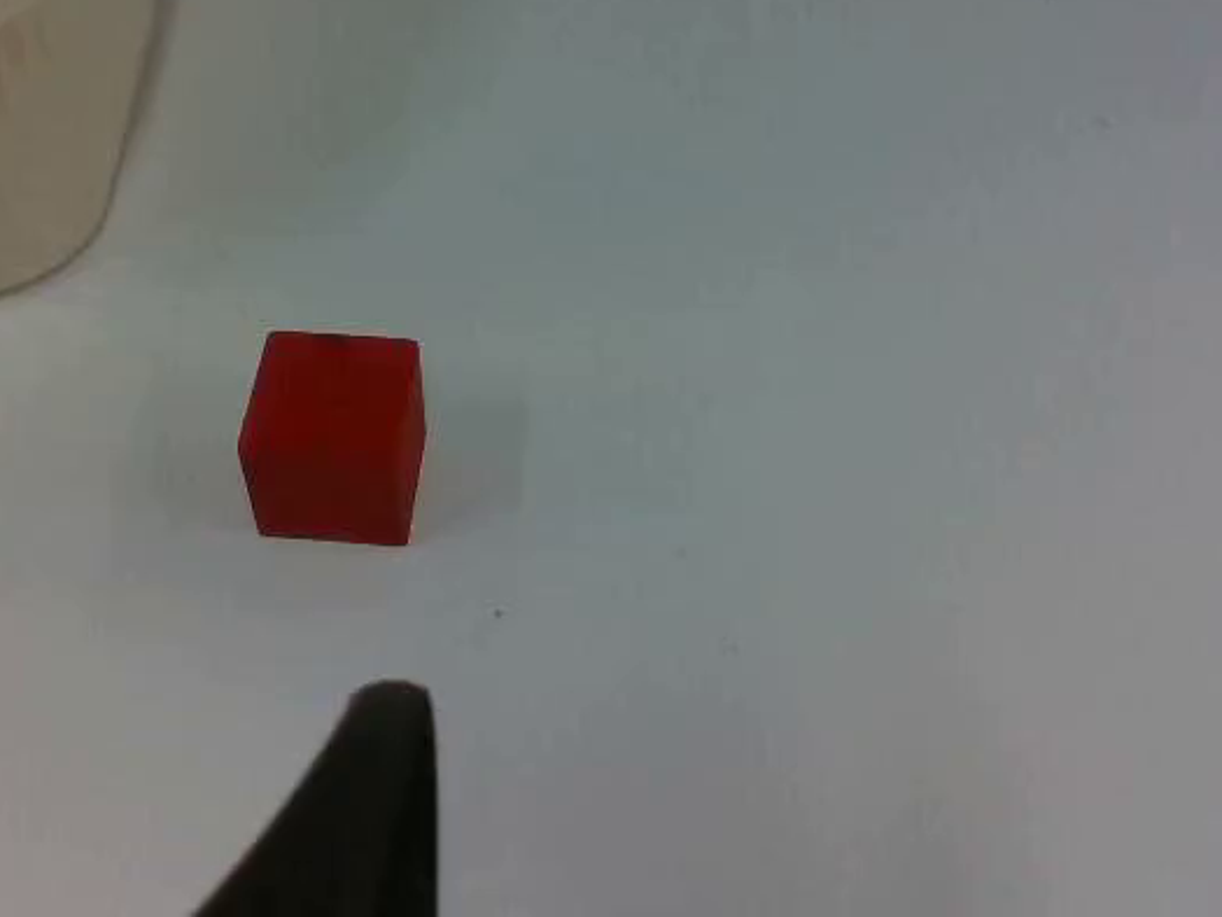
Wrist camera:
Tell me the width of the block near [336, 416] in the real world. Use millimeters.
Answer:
60 millimeters
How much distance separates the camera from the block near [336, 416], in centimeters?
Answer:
43.7 centimeters
